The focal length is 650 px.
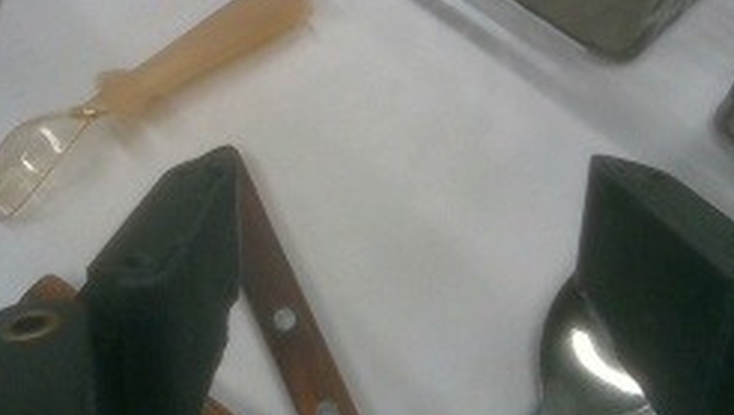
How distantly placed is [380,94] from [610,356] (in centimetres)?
10.8

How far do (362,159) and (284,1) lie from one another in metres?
0.065

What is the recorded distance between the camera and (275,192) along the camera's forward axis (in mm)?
205

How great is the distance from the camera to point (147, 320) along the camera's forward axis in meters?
0.068

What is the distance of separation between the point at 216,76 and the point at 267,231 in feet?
0.234

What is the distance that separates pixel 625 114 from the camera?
0.211 m

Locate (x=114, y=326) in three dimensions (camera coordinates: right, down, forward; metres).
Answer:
(-0.026, 0.012, 0.067)

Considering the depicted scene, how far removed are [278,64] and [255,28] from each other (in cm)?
1.5

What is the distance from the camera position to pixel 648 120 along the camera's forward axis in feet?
0.685

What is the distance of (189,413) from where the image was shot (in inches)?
3.02

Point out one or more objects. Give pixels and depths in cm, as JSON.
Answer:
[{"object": "wooden-handled knives", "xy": [296, 341], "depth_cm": 17.2}, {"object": "steel spoon", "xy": [568, 374], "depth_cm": 16.9}]

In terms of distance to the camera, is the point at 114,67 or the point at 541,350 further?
the point at 114,67

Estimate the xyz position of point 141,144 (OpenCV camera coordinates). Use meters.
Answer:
(-0.076, -0.021, 0.215)

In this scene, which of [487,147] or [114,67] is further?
[114,67]

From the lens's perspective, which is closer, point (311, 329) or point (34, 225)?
point (311, 329)

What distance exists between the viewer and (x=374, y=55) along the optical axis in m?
0.228

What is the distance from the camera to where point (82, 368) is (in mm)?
60

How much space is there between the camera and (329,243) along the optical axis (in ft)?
0.641
